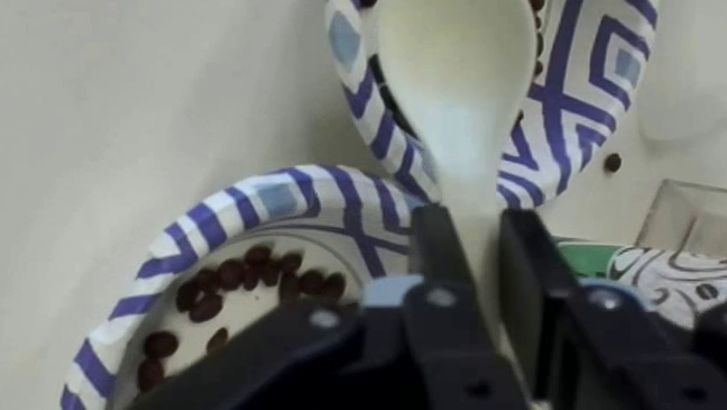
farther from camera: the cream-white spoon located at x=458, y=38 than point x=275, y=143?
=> no
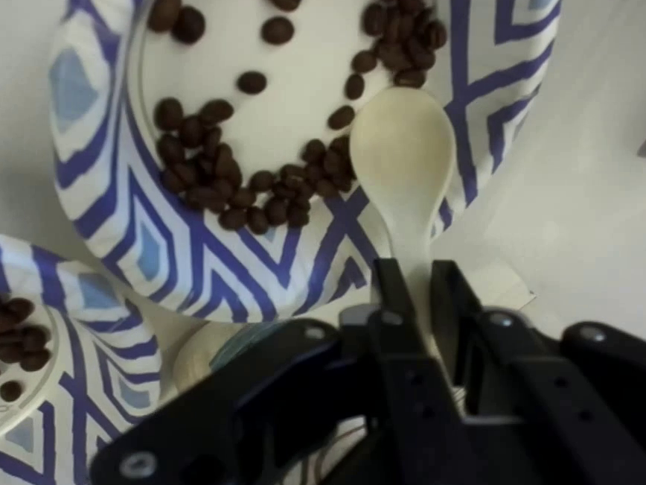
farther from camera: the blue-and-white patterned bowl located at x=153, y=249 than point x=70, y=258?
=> no
